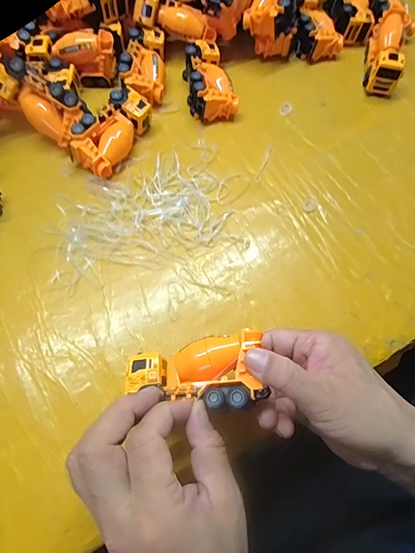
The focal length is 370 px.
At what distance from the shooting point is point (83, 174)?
1.367ft

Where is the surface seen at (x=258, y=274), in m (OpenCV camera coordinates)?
(0.052, -0.002, 0.376)

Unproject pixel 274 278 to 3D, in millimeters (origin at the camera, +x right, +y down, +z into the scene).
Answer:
(68, 2, 376)

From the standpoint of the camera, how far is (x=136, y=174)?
0.42 meters

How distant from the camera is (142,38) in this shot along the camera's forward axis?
0.47 metres

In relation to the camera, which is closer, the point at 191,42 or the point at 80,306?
the point at 80,306

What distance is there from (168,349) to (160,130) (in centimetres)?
27.1

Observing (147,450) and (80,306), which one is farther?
(80,306)

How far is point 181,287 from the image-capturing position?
1.211ft

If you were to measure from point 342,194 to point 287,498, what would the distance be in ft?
1.06

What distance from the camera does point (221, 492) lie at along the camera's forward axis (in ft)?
0.75

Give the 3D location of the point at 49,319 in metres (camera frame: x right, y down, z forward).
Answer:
(-0.149, 0.041, 0.351)

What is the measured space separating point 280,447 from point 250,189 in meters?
0.28

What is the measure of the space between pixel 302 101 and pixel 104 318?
373 millimetres

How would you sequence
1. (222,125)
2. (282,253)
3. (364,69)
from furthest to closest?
1. (364,69)
2. (222,125)
3. (282,253)

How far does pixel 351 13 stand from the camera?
50.6cm

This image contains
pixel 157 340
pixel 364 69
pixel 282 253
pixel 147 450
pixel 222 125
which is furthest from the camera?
pixel 364 69

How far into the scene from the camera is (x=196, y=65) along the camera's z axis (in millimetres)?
452

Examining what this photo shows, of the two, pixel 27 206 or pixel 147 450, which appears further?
pixel 27 206

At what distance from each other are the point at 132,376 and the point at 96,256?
15.1 cm

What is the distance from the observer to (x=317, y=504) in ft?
1.17

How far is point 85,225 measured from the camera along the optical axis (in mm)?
388

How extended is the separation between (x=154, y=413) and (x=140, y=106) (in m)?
0.35
